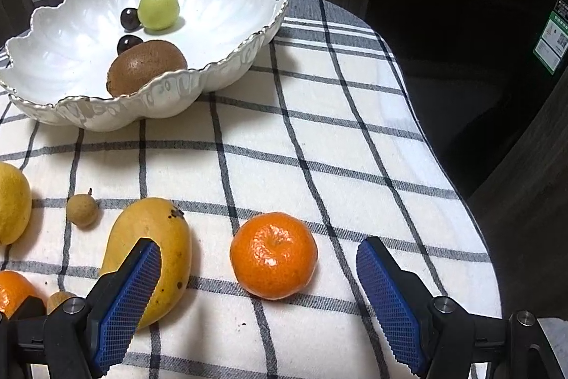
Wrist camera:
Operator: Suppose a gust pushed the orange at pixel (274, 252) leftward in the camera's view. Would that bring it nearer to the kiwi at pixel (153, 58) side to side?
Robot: Yes
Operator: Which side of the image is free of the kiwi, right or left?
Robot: Right
